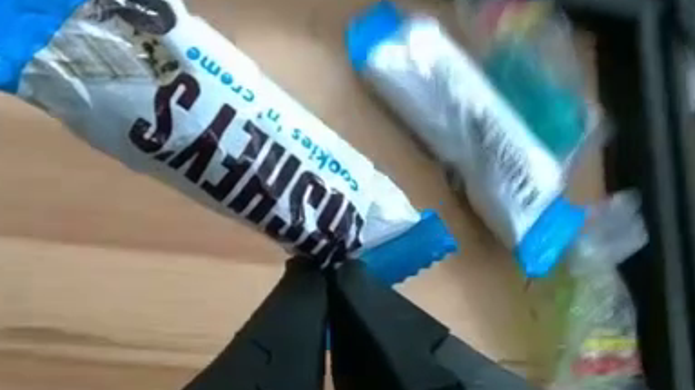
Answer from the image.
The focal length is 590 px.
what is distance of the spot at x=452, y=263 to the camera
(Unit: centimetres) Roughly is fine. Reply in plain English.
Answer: It's about 19 centimetres away.
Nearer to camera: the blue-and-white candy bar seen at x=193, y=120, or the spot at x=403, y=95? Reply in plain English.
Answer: The blue-and-white candy bar seen at x=193, y=120 is nearer the lens.
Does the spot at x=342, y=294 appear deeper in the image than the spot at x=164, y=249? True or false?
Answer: False
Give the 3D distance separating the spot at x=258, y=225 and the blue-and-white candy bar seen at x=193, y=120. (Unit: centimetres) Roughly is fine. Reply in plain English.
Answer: Roughly 2 centimetres in a straight line.
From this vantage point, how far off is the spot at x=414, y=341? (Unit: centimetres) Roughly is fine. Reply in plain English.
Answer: Roughly 7 centimetres from the viewpoint.
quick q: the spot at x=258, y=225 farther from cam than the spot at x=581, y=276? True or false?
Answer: False
